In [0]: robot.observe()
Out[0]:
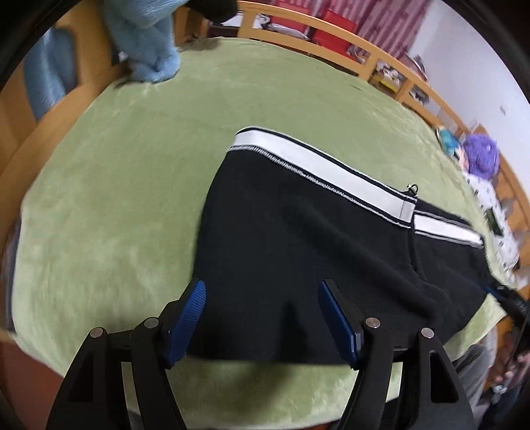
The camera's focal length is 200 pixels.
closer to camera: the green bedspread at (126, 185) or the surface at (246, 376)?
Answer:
surface at (246, 376)
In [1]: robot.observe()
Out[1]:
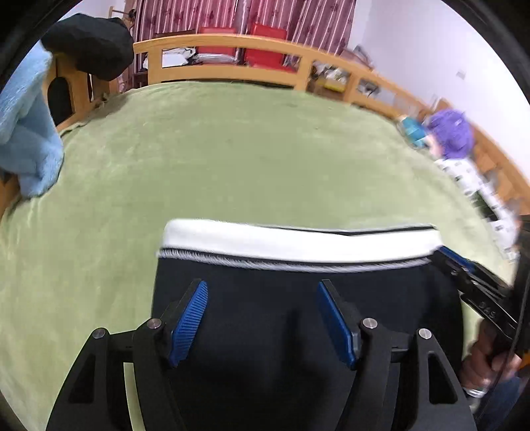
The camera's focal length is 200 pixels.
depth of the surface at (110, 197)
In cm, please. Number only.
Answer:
25.5
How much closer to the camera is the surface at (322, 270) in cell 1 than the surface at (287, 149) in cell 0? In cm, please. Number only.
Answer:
6.0
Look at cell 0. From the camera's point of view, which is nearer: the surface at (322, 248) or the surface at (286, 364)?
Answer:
surface at (286, 364)
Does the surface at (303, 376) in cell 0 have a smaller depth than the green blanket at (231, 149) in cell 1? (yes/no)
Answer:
yes
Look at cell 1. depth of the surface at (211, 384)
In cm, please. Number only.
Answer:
10.8
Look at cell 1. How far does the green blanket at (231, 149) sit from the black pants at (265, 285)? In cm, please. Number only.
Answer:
30.8
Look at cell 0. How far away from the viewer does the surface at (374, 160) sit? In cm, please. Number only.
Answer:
36.3
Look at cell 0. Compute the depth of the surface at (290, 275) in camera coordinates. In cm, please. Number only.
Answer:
17.4
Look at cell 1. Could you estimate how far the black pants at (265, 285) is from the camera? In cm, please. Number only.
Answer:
16.1
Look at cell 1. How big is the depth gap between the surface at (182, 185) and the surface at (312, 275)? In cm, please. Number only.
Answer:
12.6
